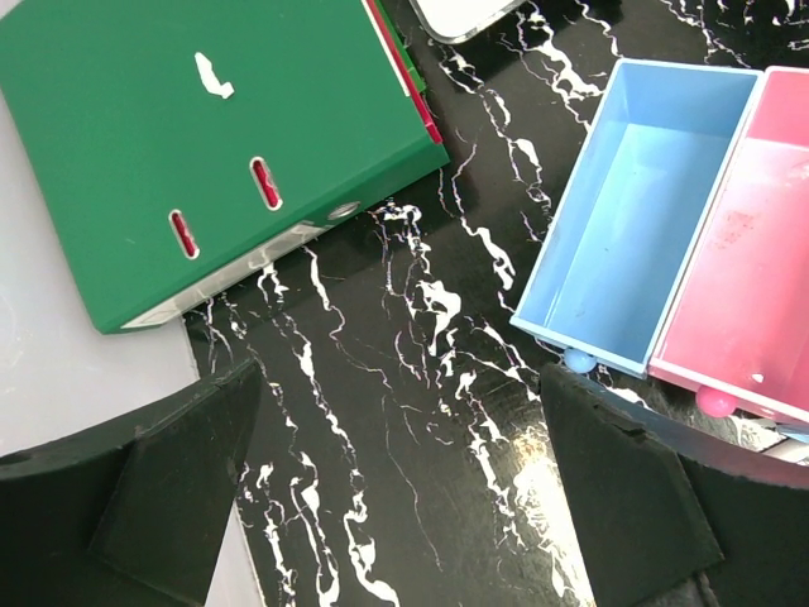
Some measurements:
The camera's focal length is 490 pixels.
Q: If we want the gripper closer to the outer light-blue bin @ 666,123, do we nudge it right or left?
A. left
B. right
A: B
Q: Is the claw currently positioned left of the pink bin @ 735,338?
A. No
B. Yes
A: B
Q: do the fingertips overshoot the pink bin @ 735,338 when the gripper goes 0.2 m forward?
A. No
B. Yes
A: B
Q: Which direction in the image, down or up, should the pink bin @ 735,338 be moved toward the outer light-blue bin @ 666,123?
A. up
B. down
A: A
